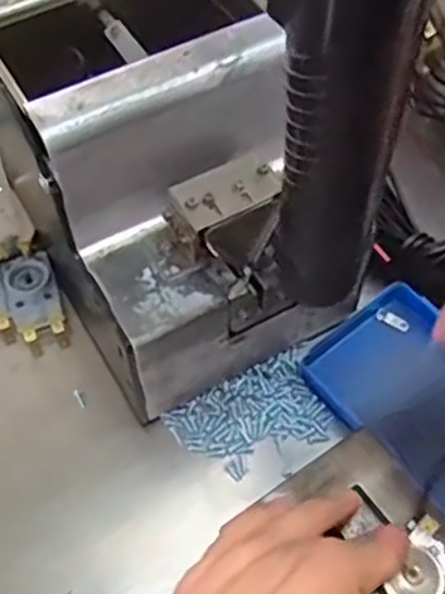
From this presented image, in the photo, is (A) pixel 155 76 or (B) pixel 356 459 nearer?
(A) pixel 155 76

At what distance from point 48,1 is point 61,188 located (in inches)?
3.69

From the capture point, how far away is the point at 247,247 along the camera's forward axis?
31.6cm

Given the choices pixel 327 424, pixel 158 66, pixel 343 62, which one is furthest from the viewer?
pixel 327 424

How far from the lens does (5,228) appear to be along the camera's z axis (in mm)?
400

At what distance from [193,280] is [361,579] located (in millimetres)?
133

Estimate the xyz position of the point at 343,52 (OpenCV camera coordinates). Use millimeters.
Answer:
(33, -66, 202)

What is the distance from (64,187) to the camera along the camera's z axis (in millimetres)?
294

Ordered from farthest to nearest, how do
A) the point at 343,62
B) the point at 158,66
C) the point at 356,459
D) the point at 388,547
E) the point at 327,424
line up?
the point at 327,424 → the point at 356,459 → the point at 158,66 → the point at 388,547 → the point at 343,62

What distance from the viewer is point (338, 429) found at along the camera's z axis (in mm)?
362

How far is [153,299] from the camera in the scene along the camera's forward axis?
0.309 m

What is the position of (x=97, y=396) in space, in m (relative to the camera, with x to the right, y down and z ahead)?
(-0.063, 0.050, 0.374)

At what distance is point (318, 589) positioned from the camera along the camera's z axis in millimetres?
234

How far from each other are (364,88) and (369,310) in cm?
19.2

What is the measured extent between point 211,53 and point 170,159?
5.2 cm

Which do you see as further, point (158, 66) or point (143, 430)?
point (143, 430)

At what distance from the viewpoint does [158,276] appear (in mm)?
316

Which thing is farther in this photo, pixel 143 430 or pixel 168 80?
pixel 143 430

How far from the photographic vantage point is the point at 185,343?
32.3cm

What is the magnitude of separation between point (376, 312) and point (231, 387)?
3.39 inches

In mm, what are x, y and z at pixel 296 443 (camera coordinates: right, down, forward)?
(35, 69, 358)

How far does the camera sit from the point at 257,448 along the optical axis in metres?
0.356

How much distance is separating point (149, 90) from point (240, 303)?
0.097 m
